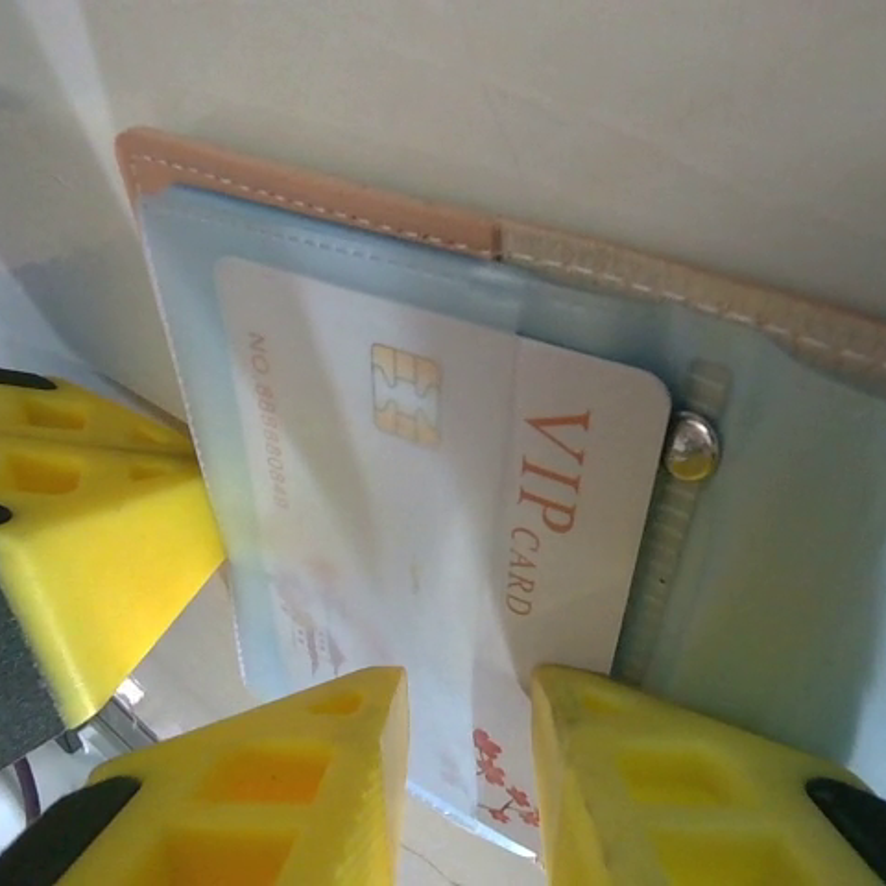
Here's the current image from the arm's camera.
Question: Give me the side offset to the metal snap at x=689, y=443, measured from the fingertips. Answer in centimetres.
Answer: About 1.9 cm to the right.

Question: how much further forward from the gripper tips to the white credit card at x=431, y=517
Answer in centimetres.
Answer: Approximately 0.6 cm.

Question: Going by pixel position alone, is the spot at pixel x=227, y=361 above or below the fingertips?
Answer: The spot at pixel x=227, y=361 appears above the fingertips in the 2D image.

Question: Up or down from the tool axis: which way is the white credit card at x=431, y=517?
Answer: The gripper should go up.

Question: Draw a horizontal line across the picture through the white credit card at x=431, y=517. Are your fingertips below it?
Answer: Yes.

